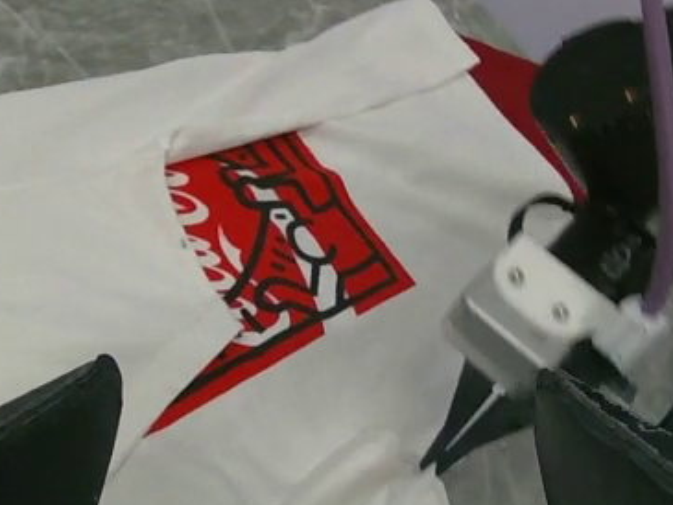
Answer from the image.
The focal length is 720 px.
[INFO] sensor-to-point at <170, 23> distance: 25.0 inches
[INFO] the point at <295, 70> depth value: 25.1 inches
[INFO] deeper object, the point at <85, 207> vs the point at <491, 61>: the point at <491, 61>
